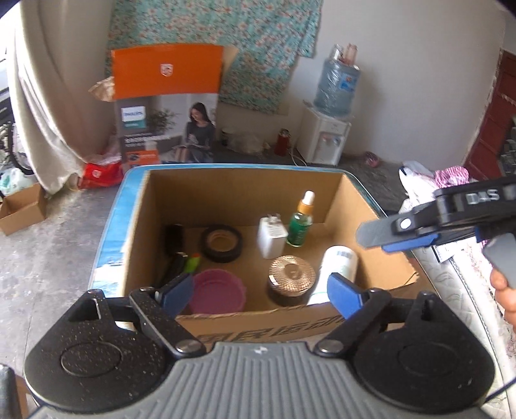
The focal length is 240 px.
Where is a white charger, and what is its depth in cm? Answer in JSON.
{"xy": [271, 237], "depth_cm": 34.6}
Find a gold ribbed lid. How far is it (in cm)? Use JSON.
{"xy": [292, 273], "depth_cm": 30.5}
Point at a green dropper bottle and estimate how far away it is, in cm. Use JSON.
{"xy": [299, 224], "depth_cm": 37.1}
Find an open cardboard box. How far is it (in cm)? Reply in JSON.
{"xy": [361, 206], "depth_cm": 34.6}
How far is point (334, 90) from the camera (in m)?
1.365
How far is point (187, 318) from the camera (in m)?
0.171
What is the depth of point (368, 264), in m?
0.329
